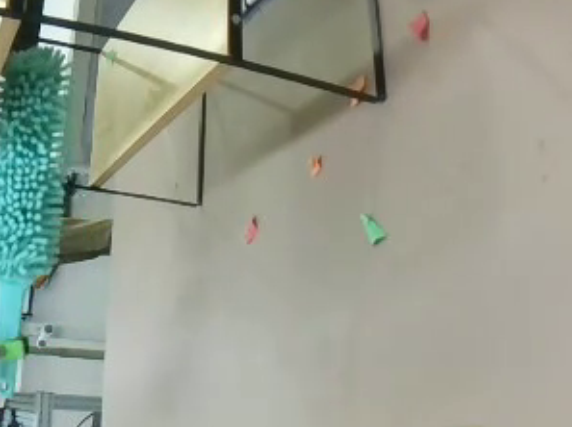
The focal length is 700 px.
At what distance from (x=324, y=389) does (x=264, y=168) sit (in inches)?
10.64

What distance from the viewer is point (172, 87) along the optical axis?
2.122ft

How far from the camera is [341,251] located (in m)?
0.63

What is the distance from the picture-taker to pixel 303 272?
2.245 ft

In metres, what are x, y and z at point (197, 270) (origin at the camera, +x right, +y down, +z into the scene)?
(-0.114, 0.073, 0.904)

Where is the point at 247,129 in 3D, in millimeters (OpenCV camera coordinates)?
(-44, -100, 836)

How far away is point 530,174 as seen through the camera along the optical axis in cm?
45.4

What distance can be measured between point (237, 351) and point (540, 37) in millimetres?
478

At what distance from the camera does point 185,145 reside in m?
1.01

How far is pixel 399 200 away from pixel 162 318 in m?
0.52

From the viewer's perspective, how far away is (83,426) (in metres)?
2.68

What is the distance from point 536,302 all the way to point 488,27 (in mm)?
206

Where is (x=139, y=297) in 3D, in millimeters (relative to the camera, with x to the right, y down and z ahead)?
(-229, 132, 1086)

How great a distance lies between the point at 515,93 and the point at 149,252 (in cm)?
72.5

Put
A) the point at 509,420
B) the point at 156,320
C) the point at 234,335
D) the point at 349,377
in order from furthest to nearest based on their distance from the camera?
1. the point at 156,320
2. the point at 234,335
3. the point at 349,377
4. the point at 509,420

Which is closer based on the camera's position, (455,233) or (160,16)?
(455,233)

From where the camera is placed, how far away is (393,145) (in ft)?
1.94

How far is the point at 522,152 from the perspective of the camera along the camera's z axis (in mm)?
462

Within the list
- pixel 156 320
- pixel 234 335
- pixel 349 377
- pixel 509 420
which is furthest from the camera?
pixel 156 320

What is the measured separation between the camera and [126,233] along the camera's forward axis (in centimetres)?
120.8

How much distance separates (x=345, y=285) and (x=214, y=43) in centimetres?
24.0

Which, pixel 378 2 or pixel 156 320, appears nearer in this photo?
pixel 378 2

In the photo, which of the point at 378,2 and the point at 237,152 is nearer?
the point at 378,2
